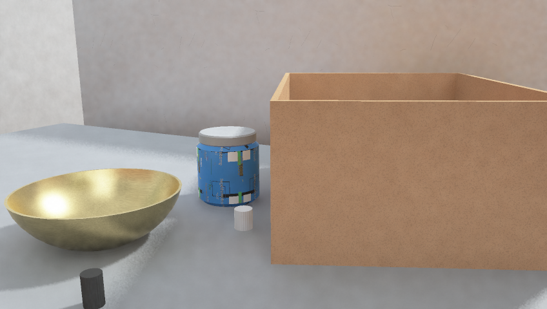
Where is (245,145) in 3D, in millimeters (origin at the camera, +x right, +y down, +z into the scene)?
(-39, -12, 664)

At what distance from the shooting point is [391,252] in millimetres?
491

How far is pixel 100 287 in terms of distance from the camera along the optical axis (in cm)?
42.0

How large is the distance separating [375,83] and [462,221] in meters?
0.41

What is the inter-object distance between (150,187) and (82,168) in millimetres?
307

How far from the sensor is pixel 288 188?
0.48m

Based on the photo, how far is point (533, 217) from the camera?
473 mm

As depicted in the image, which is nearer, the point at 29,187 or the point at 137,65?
the point at 29,187

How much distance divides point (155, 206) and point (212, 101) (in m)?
0.72

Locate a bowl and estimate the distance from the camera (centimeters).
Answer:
(92, 202), 63.3 centimeters

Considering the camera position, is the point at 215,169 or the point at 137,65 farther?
the point at 137,65

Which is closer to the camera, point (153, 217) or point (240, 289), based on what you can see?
point (240, 289)

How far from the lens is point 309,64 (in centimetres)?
106.7

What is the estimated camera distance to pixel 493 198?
47.1cm

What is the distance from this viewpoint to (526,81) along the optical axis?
0.88 m

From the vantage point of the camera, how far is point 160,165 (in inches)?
35.34

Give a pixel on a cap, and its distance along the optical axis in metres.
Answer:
(92, 288), 0.414 metres

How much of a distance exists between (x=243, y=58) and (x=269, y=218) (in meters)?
0.60

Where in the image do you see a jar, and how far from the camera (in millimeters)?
(228, 166), 655 millimeters

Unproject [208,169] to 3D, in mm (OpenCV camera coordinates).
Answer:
(-89, 21, 663)
